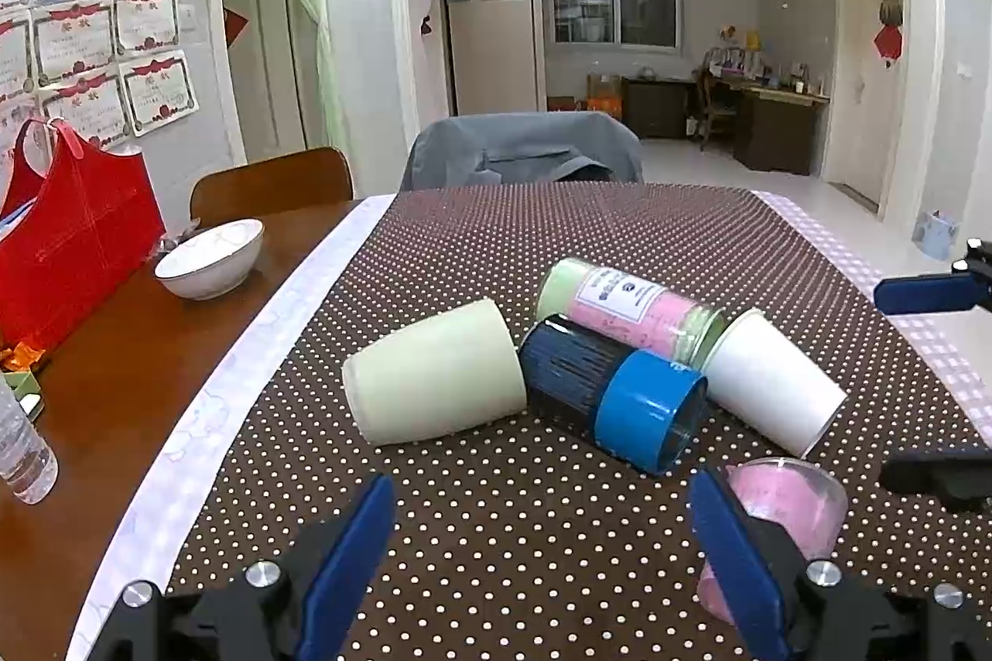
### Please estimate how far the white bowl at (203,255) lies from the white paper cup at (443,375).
Approximately 20.5in.

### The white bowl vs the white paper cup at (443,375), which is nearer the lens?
The white paper cup.

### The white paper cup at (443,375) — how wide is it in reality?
Approximately 2.8in.

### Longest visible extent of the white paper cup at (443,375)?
Approximately 4.1in.

